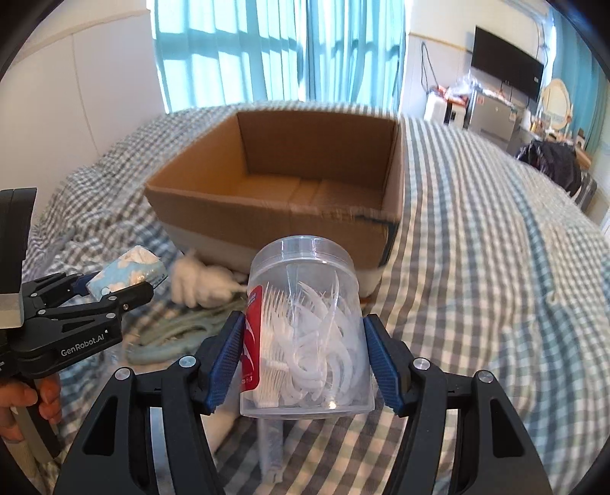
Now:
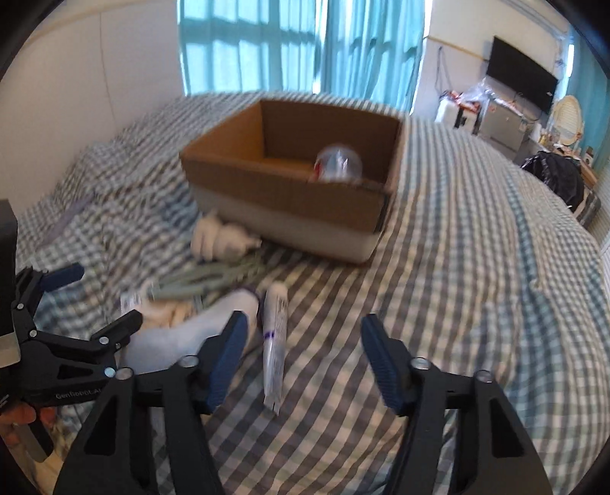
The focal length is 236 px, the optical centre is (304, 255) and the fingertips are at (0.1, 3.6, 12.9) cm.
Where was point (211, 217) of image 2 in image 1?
[189, 259]
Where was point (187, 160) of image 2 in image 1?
[154, 195]
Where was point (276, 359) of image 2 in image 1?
[272, 427]
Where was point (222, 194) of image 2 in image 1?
[198, 233]
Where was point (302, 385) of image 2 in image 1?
[305, 449]
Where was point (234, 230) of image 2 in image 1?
[216, 273]
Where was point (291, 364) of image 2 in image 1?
[291, 427]
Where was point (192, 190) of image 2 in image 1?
[165, 227]
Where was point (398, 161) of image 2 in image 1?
[396, 169]
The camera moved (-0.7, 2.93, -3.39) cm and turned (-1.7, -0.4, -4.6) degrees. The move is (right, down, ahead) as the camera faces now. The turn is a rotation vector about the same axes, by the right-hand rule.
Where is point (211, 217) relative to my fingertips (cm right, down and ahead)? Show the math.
In image 1: (189, 259)
Lens distortion: small
Without the rotation = (189, 259) rotated by (1.7, 0.4, 4.6) degrees = (191, 243)
Shift in y = 243 − 217 = 26 px
Pixels from centre = 243 − 255 = -12 px
Depth = (focal length × move down − pixels from centre × move ahead) / shift = (236 × 2.93 − (-12) × (-3.39)) / 26 = (691.48 − 40.68) / 26 = 650.8 / 26 = 25.0 cm
Right of the camera ≈ -10.6 cm
Down from the camera ≈ -4.3 cm
From the fingertips = (right, down, depth) − fingertips = (-10.6, -4.3, 25.0) − (0.1, 3.6, 12.9) = (-10.7, -7.9, 12.1) cm
Between the fingers? no
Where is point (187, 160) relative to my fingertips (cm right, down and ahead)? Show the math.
In image 1: (154, 195)
Lens distortion: too large to triangulate
Estimated depth ≈ 20.3 cm
Right of the camera ≈ -11.8 cm
Down from the camera ≈ -9.6 cm
From the fingertips = (right, down, depth) − fingertips = (-11.8, -9.6, 20.3) − (0.1, 3.6, 12.9) = (-11.9, -13.2, 7.4) cm
Between the fingers? no
